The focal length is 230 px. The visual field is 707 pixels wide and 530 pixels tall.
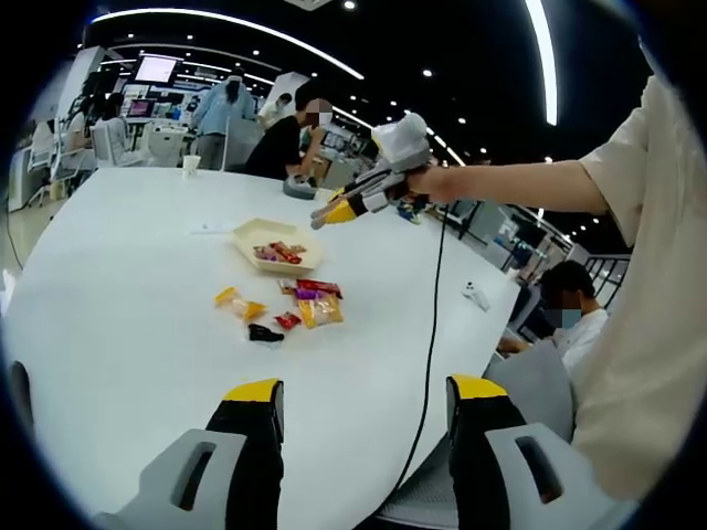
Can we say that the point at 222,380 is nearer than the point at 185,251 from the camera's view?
Yes

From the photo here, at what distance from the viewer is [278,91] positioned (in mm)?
4059

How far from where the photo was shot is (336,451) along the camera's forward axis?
0.20 meters

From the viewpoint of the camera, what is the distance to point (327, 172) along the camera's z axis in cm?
462.8

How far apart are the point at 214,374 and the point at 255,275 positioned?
22.0 centimetres

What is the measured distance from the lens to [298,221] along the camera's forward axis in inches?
28.15

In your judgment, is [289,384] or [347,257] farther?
[347,257]

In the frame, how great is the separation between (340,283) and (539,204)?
0.41 meters

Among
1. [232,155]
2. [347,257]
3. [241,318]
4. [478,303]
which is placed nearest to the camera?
[241,318]

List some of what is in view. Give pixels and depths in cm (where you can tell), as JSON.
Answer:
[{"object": "cream hexagonal container", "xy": [245, 231], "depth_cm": 48.0}, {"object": "round white table", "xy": [133, 331]}, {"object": "paper cup", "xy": [190, 166], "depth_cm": 63.4}, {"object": "black cable", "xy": [434, 329]}]

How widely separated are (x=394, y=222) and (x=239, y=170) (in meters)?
1.01

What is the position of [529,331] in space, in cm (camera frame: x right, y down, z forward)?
(224.1, 79.8, 244.0)

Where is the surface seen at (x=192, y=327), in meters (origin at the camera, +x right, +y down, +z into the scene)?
(-0.223, 0.074, 0.247)

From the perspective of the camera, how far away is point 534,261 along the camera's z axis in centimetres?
393.5

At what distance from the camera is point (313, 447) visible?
0.638 ft

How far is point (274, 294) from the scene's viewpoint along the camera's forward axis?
0.38m

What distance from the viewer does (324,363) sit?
306 millimetres

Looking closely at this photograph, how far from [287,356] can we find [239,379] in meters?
0.08
